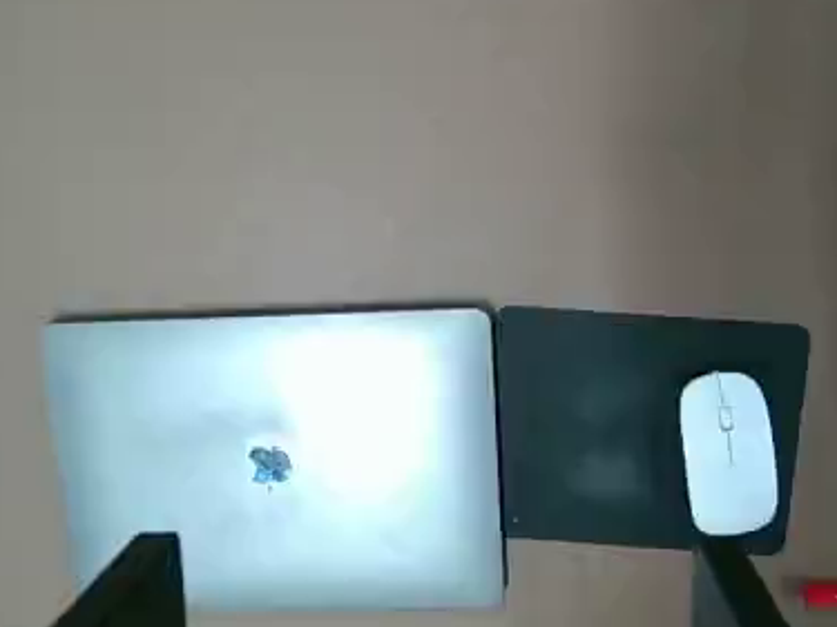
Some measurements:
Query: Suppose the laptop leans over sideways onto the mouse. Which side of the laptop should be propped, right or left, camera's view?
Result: Right.
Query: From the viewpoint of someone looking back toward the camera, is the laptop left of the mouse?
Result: No.
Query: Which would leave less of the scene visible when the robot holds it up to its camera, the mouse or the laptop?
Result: The laptop.
